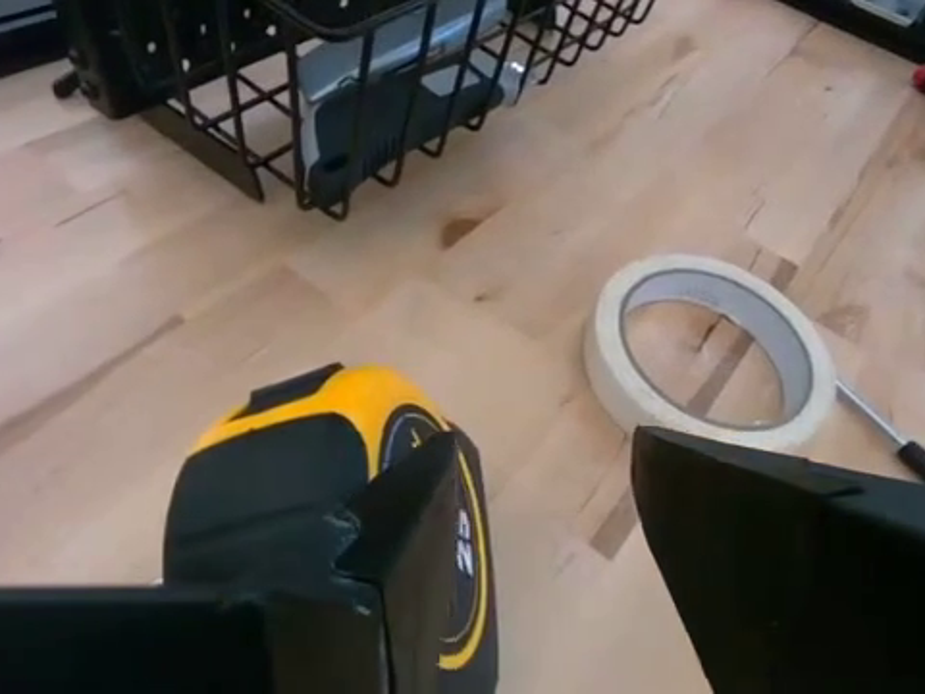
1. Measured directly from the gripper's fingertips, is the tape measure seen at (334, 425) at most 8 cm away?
Yes.
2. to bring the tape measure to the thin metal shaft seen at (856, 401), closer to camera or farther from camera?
Farther.
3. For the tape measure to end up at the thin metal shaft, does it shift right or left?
Right.
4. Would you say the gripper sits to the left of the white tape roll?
Yes.
